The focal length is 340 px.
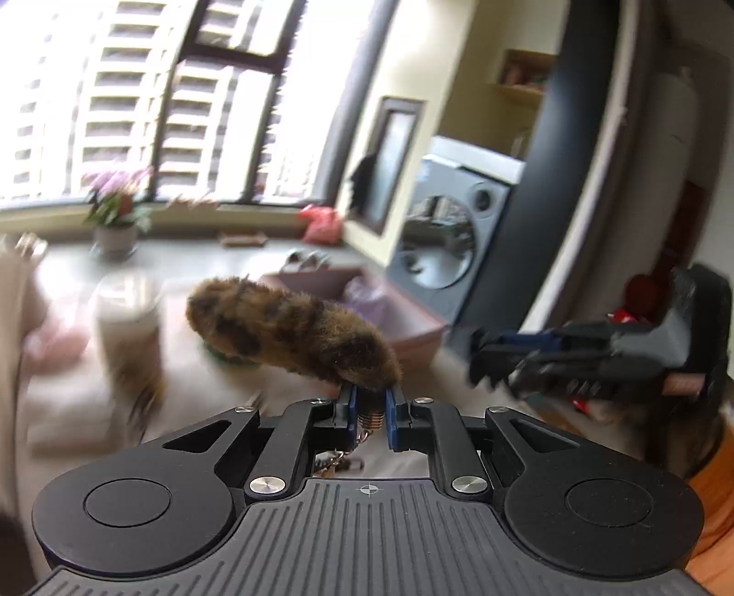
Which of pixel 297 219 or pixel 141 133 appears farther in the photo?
pixel 297 219

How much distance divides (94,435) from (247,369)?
19.8 centimetres

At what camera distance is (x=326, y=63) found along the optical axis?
78.44 inches

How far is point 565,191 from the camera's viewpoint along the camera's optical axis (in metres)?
1.231

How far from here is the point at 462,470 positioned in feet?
0.215

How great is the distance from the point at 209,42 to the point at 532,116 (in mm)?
2094

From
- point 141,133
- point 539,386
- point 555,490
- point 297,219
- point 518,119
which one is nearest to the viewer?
point 555,490

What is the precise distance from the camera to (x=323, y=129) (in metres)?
2.306

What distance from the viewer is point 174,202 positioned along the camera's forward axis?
1.813 m

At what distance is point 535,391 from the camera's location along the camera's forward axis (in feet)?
0.633

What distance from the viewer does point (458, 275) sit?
5.699ft

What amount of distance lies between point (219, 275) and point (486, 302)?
1.365 m

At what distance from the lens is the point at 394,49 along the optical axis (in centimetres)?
195.8

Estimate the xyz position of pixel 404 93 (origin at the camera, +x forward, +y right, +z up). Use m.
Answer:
(1.958, 0.249, 1.372)

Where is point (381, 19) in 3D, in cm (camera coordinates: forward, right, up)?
(191.4, 11.1, 211.7)

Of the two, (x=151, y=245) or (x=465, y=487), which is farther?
(x=151, y=245)

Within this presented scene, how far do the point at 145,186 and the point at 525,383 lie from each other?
2.298m

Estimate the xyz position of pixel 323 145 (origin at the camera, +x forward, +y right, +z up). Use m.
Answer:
(2.373, -0.330, 1.173)

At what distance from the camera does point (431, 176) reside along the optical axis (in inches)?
71.03

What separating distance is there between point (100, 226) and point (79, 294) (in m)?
1.433

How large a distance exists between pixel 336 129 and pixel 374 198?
647mm

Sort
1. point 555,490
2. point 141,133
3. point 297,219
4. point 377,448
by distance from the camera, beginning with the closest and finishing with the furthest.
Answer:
point 555,490 < point 377,448 < point 141,133 < point 297,219

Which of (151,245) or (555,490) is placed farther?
(151,245)
